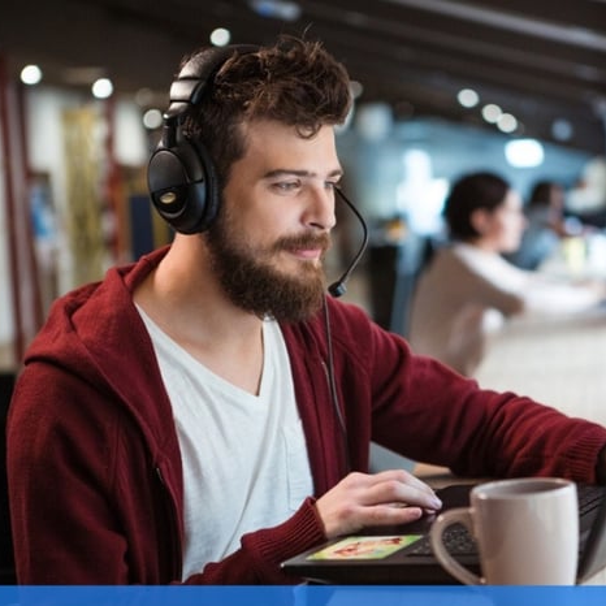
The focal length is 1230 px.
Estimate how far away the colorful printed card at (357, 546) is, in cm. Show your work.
Opposite edges: (307, 559), (422, 536)
Physical span ≈ 11.8 cm
Span in pixels = √((422 − 307)² + (559 − 536)²) = 117 px
Distance from the camera = focal length × physical span / span in pixels = 1230 × 11.8 / 117 = 124.1 cm
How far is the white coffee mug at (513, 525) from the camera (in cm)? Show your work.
Opposite edges: (429, 533), (579, 533)
Physical span ≈ 11.6 cm
Span in pixels = 579 − 429 = 150 px
Distance from the camera = focal length × physical span / span in pixels = 1230 × 11.6 / 150 = 95.1 cm
